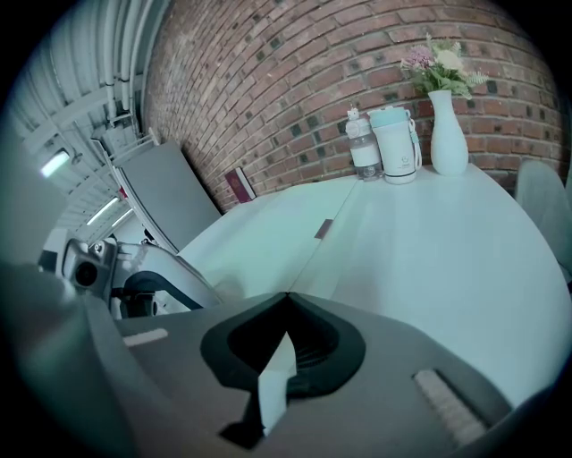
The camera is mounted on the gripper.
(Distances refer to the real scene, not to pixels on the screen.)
The direct distance between the point at [337, 255] and the point at [397, 190] works out to 21.9 centimeters.
The scene depth at the point at [397, 190] is 25.2 centimeters.
The distance of the point at [264, 188] from the point at [397, 307] is about 76.0 centimeters.
Of the point at [397, 307] and the point at [337, 255], the lower depth value goes to the point at [397, 307].
From the lens, the point at [272, 216] is about 43.9 centimeters away.
Looking at the point at [264, 188] and the point at [223, 250], the camera sits closer to the point at [223, 250].
Between the point at [384, 241] and the point at [272, 216], the distance is 33.3 centimeters.
